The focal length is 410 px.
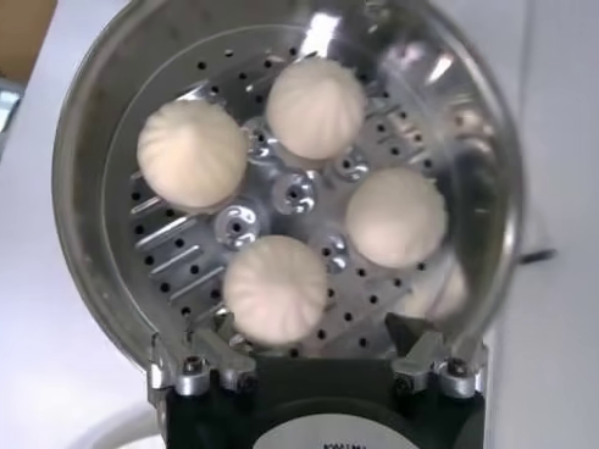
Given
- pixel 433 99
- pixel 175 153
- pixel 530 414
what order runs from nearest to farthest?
pixel 175 153
pixel 433 99
pixel 530 414

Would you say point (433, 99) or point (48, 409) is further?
point (48, 409)

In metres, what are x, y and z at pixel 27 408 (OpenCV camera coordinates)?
(-0.268, 0.180, 0.388)

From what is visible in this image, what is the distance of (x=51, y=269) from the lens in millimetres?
414

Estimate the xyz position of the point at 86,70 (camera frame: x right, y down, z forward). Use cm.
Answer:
(-12.5, -9.1, 23.5)

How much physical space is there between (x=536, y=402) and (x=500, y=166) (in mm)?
334

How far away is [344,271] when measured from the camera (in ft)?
1.033

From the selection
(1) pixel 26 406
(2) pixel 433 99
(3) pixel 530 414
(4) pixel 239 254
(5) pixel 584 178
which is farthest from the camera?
(5) pixel 584 178

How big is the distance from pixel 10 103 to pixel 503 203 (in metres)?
1.107

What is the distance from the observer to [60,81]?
0.450m

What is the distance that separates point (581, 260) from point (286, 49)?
1.482 feet

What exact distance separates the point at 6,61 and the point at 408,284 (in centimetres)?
136.4

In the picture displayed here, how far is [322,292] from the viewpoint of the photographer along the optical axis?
27.4 centimetres

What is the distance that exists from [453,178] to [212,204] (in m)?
0.199

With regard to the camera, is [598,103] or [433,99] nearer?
[433,99]

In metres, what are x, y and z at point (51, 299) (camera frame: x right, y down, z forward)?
(-0.256, 0.077, 0.409)

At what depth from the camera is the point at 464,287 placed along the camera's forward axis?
30.4 cm

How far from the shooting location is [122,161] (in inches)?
11.63

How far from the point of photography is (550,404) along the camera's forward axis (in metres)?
0.471

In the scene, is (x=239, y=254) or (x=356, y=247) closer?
(x=239, y=254)

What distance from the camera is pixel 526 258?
495 millimetres

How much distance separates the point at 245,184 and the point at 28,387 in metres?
0.308

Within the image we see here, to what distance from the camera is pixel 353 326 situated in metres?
0.309
